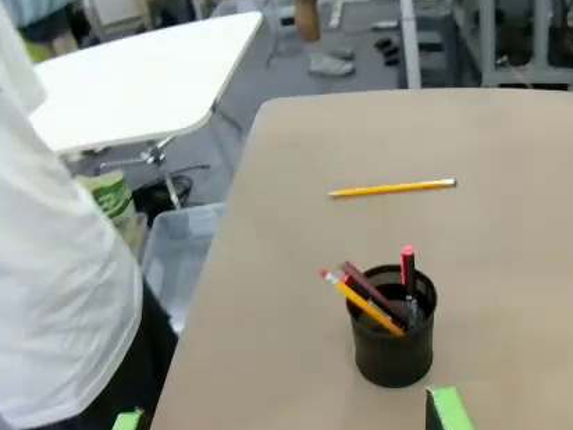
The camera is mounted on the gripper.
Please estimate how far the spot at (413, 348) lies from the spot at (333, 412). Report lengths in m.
approx 0.11 m
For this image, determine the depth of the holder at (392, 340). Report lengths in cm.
The depth is 43 cm.
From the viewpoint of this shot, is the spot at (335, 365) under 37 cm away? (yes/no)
no
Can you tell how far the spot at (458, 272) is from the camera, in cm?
Roughly 57 cm from the viewpoint.
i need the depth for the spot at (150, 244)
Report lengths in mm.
Maybe 1955 mm.
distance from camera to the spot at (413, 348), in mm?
Approximately 445 mm.
